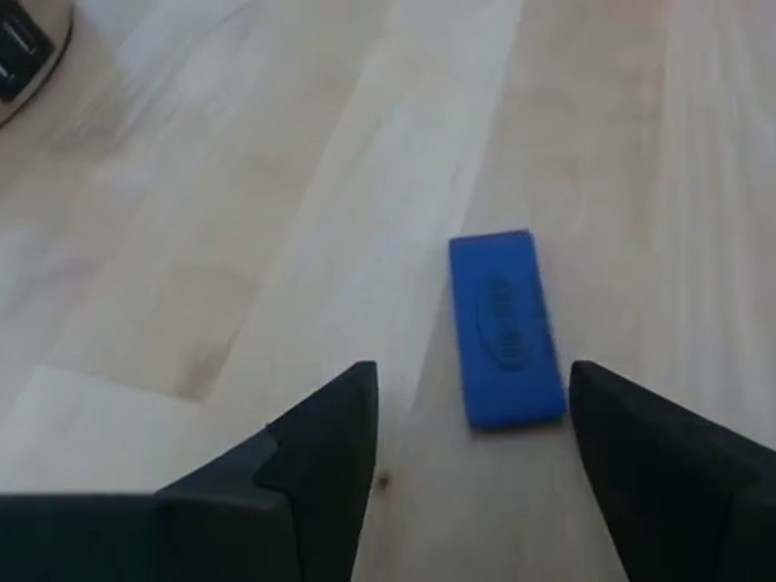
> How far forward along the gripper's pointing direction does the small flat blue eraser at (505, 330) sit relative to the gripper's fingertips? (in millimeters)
8 millimeters
